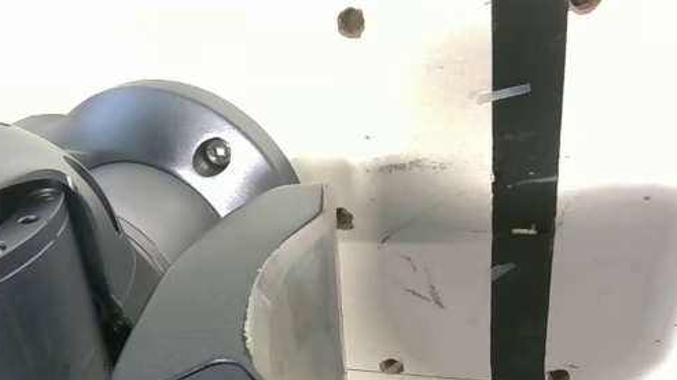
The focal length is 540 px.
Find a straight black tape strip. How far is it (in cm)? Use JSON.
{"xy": [529, 172], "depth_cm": 17.2}
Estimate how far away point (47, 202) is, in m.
0.111
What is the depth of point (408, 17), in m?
0.159
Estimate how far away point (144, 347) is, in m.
0.079
